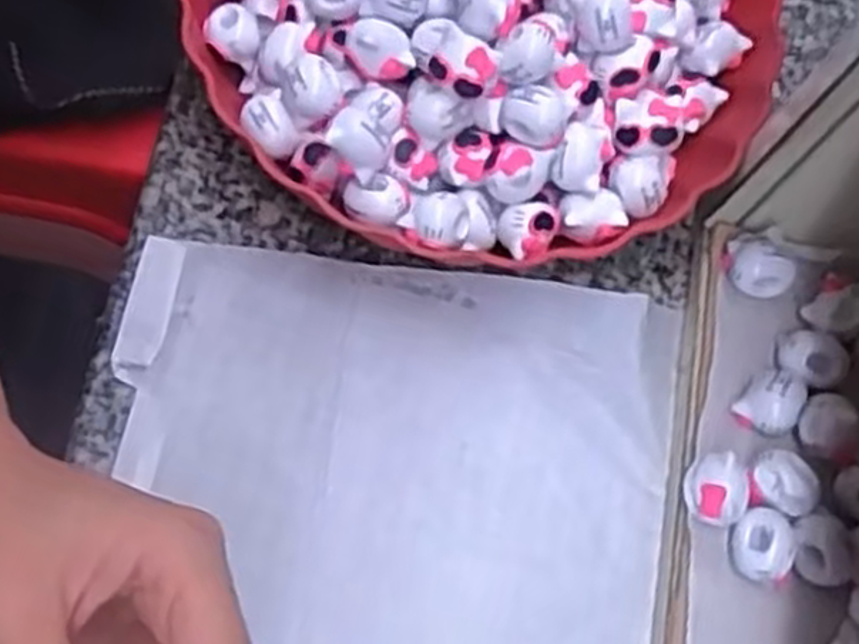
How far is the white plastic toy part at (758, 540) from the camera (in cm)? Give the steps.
Edge pixels: (764, 506), (764, 584)
True span ≈ 2.8 cm
Apparent span = 584 − 506 = 78 px
Focal length ≈ 1070 px
Distance from the camera = focal length × true span / apparent span = 1070 × 2.8 / 78 = 38.4 cm
